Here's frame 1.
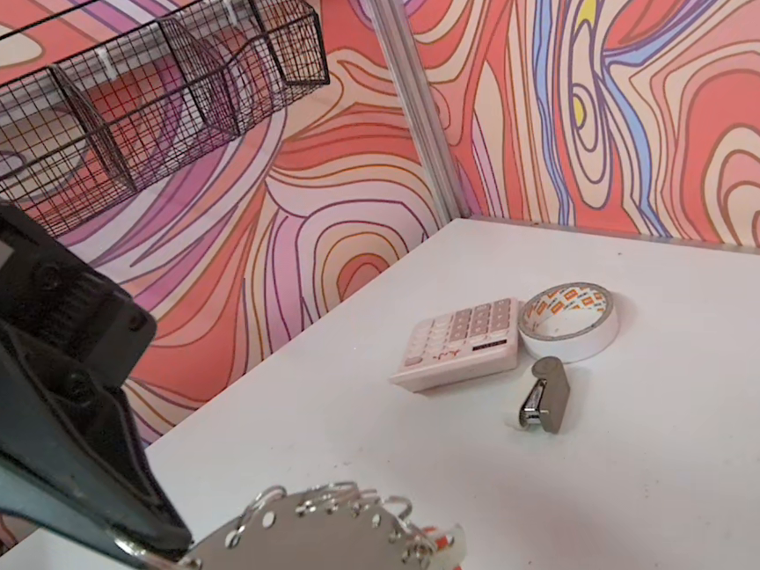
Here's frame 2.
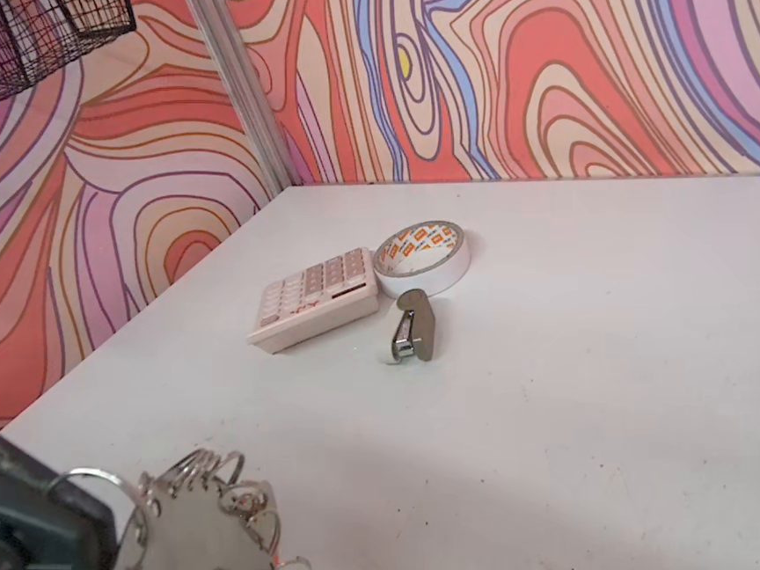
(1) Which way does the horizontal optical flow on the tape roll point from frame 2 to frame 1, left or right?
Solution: Right.
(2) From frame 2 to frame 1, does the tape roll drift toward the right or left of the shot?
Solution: Right.
